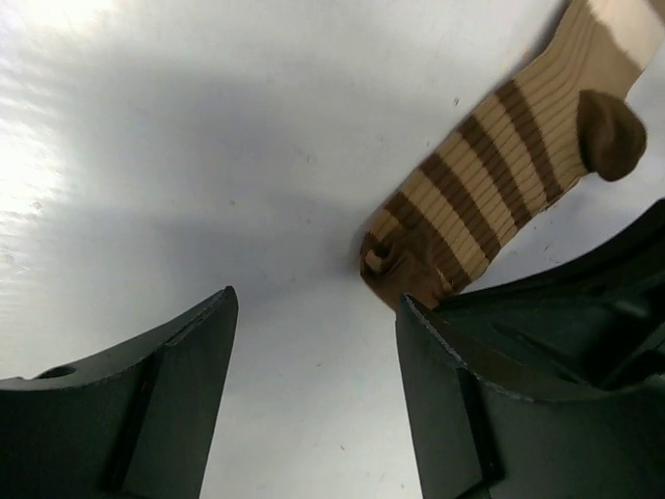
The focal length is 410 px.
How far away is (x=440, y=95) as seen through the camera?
18.1 cm

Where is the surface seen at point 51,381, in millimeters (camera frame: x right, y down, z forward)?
(-45, 21, 65)

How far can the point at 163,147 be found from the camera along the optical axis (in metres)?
0.14

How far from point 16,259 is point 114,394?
103 millimetres

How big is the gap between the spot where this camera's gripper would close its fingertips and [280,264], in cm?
3.8

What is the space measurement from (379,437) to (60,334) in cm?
19.1

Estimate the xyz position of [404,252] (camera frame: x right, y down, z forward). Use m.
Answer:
(0.035, 0.000, 0.193)

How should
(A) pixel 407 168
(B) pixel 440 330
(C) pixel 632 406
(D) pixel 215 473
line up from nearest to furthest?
(C) pixel 632 406, (B) pixel 440 330, (A) pixel 407 168, (D) pixel 215 473

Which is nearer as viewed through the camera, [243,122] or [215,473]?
[243,122]

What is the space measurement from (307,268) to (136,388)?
0.12 m

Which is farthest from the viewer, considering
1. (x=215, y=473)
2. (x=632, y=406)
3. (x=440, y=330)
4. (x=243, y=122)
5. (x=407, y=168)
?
(x=215, y=473)

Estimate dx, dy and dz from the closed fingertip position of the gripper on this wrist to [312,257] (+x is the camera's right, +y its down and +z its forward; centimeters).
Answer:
(-0.3, -1.5, 3.7)

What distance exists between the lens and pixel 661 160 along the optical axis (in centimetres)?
27.0

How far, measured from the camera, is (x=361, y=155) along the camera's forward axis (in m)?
0.18

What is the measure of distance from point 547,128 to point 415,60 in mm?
85

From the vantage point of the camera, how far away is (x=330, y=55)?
6.11 inches

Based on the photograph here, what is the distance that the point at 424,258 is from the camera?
0.20 meters

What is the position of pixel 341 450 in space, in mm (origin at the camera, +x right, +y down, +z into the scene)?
(6, 121, 247)

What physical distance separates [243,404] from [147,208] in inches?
4.32

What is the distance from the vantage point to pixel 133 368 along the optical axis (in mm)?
76

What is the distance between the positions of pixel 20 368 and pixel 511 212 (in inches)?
9.27

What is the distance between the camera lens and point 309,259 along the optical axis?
186mm

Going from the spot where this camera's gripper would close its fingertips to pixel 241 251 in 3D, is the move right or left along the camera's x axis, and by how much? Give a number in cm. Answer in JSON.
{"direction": "left", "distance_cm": 3.2}

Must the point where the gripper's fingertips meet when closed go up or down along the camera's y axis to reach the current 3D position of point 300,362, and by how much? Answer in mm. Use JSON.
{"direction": "down", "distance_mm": 38}

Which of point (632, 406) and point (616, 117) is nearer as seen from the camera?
point (632, 406)

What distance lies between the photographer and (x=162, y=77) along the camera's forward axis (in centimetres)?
13.5

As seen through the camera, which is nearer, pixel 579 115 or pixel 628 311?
pixel 628 311
